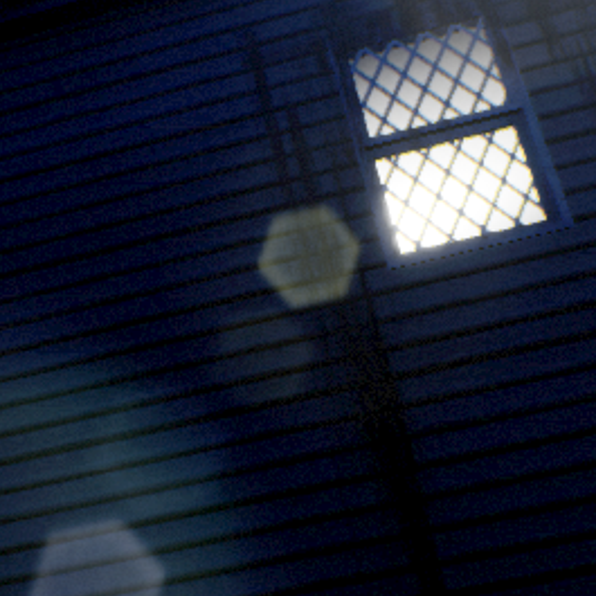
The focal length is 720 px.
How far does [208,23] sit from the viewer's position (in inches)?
195

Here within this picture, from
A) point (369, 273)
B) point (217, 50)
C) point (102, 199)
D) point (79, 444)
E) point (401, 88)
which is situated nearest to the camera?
point (79, 444)

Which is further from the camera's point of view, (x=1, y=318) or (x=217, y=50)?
(x=217, y=50)

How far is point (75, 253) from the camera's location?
438cm

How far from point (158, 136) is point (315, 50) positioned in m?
1.12

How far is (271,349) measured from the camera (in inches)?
161

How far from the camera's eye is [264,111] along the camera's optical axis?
15.4 feet

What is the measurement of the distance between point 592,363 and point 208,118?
8.78 ft

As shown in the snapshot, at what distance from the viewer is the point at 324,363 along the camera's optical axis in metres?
4.04

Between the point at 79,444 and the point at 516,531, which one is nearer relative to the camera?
the point at 516,531

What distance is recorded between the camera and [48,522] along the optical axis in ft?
12.3

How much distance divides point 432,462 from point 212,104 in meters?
2.59

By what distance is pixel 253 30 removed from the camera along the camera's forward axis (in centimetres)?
491

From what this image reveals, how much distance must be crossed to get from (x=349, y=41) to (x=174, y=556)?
10.8 feet

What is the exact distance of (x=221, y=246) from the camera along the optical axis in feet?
14.3

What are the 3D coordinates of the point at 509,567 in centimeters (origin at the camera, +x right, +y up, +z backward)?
(105, -137, -359)

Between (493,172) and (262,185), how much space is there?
4.47 meters

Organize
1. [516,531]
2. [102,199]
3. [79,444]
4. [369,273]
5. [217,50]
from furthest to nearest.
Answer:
1. [217,50]
2. [102,199]
3. [369,273]
4. [79,444]
5. [516,531]

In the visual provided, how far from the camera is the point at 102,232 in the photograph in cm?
442

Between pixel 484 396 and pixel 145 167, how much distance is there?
245 cm

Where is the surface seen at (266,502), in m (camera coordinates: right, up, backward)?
(-0.18, -1.11, -3.76)

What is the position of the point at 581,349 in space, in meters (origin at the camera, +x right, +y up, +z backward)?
(1.48, -0.30, -4.00)

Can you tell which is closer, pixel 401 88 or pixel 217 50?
pixel 217 50
